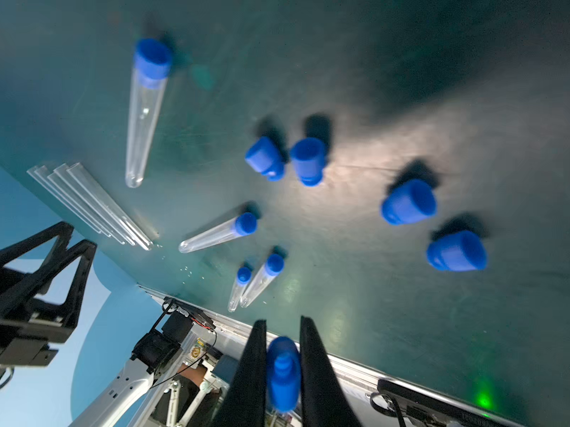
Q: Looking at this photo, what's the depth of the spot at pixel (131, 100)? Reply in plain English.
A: In this image, the depth of the spot at pixel (131, 100) is roughly 15.6 cm.
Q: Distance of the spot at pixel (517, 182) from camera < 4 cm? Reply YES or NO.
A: NO
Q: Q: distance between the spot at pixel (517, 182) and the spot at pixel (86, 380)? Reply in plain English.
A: A string stretched from the spot at pixel (517, 182) to the spot at pixel (86, 380) would measure 105.1 cm.
